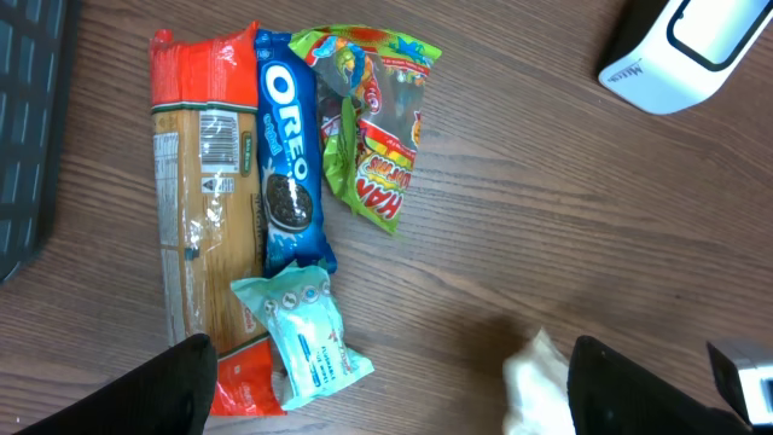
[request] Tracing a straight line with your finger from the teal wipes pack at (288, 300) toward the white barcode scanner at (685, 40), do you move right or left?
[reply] Right
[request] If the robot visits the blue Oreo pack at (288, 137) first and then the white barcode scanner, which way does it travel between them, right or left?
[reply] Right
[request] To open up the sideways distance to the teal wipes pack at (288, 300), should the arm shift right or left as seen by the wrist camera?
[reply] Right
